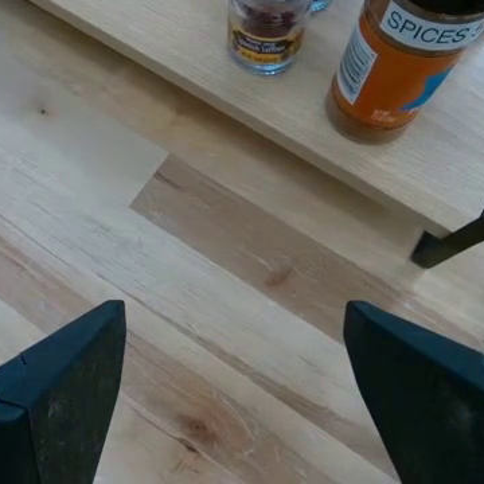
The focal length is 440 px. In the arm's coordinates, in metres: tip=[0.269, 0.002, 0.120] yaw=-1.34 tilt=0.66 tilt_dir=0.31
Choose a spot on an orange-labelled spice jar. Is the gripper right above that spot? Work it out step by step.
Orange-labelled spice jar: at (409, 61)
Going straight down, the gripper lands at: (231, 349)
Gap right in the image ≈ 0.068 m
Gap up in the image ≈ 0.100 m
Image right, in the arm's axes = (cos(yaw), sin(yaw)) = (cos(-1.34), sin(-1.34)) = (0.229, -0.973)
Image up, in the arm's axes = (-sin(yaw), cos(yaw)) = (0.973, 0.229)
Move = gap right × image right + gap up × image up = 0.068 × (0.229, -0.973) + 0.100 × (0.973, 0.229) = (0.113, -0.043) m
New position = tip + move = (0.269, 0.002) + (0.113, -0.043) = (0.382, -0.041) m
Distance to move = √(0.113² + (-0.043)²) = 0.121 m
Lined up (within 0.02 m)? 0.121 ≥ 0.02, so no
